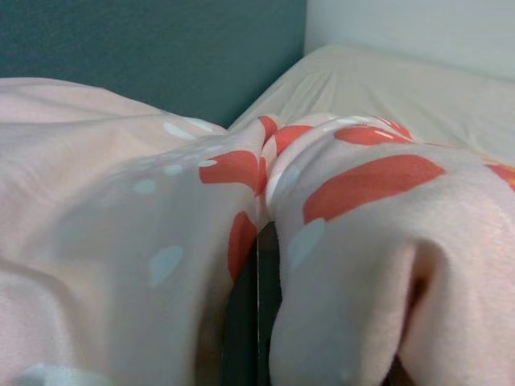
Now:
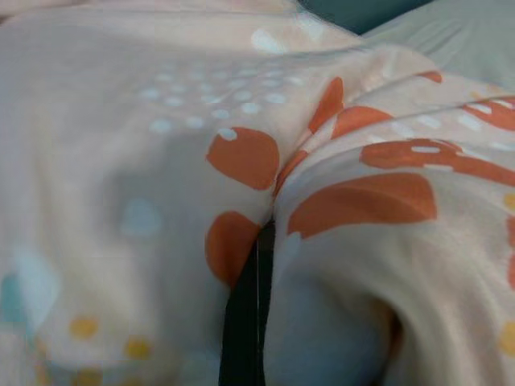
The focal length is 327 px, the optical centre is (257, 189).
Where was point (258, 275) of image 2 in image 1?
on the gripper
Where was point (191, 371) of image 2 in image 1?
out of view
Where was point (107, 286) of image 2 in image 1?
out of view
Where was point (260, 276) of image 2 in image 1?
on the gripper
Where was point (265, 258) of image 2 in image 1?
on the gripper
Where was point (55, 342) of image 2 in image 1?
out of view
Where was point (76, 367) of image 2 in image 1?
out of view
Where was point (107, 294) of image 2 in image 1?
out of view
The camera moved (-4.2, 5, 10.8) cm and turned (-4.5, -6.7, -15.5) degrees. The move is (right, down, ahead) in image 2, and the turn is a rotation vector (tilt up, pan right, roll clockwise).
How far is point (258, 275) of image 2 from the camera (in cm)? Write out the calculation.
Same point in image 1: it moves with the camera, so can't triangulate
Estimated depth ≈ 7.1 cm
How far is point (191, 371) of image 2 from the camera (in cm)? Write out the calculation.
Same point in image 1: out of view, so can't triangulate
Estimated depth ≈ 7.1 cm
